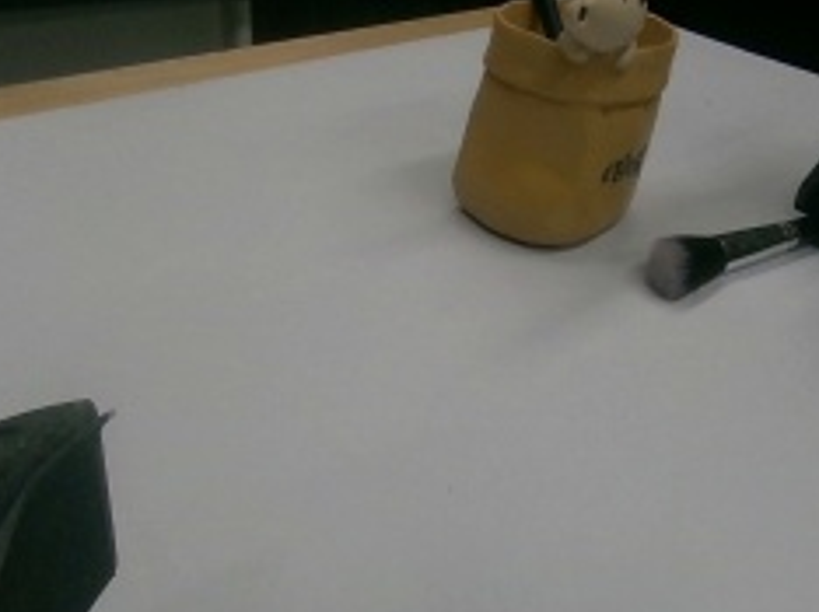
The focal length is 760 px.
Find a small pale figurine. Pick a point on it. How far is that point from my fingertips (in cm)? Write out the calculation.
Where the fingertips would meet: pixel (471, 443), depth ≈ 11.4 cm
Small pale figurine: pixel (603, 15), depth ≈ 24.9 cm
Forward = object depth - fingertip depth = 24.9 - 11.4 = 13.5 cm
Right of the fingertips ≈ 5.5 cm
Down from the fingertips ≈ -13.2 cm
Total distance = √(forward² + right² + down²) = √(13.5² + 5.5² + (-13.2)²) = 19.7 cm
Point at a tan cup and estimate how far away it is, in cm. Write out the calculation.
Location: (561, 117)
Opposite edges: (476, 100), (645, 144)
Span in pixels = √((645 - 476)² + (144 - 100)²) = 175 px
Actual span ≈ 6.9 cm
Distance from the camera = focal length · actual span / span in pixels = 760 · 6.9 / 175 = 30.0 cm
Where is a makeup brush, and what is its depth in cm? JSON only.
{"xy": [691, 260], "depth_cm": 28.9}
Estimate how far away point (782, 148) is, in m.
0.421
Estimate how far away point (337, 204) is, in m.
0.330
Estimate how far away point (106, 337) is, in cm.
24.9
